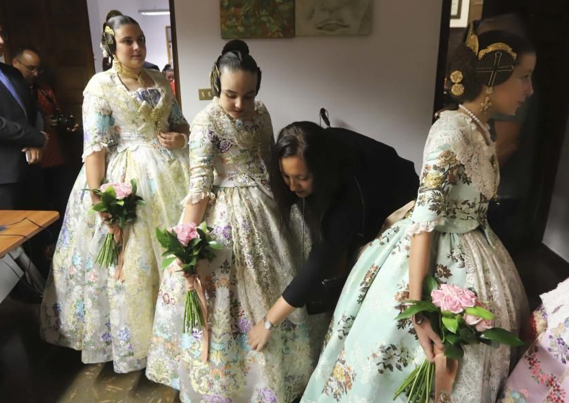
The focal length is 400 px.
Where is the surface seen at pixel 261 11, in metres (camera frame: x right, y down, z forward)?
(-0.14, -1.18, 2.41)

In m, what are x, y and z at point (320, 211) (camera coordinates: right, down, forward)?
(0.11, 0.03, 1.22)

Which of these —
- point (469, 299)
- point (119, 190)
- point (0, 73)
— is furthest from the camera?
point (0, 73)

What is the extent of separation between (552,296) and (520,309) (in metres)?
0.11

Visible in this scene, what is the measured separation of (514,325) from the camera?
3.73ft

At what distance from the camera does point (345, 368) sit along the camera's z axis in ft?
4.01

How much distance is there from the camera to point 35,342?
201 cm

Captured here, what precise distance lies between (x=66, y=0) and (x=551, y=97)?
351 cm

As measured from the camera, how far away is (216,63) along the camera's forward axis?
4.21ft

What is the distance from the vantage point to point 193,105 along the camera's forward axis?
2.66m

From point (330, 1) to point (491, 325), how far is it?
2.09 metres

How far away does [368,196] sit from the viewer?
1.31 m

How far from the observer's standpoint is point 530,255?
2.74m

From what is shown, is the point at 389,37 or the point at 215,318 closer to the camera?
the point at 215,318

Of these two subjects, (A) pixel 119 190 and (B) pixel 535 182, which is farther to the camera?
(B) pixel 535 182

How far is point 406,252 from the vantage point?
1.17 m

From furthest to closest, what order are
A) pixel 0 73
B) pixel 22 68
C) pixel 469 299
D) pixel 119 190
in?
pixel 22 68, pixel 0 73, pixel 119 190, pixel 469 299

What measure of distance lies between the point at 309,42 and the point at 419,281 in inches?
74.4

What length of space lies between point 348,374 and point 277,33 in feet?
6.63

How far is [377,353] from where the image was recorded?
1140mm

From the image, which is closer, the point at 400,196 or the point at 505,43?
the point at 505,43

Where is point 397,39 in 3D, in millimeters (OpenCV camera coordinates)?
(705, -1015, 2470)

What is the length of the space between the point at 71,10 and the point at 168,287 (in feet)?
8.66
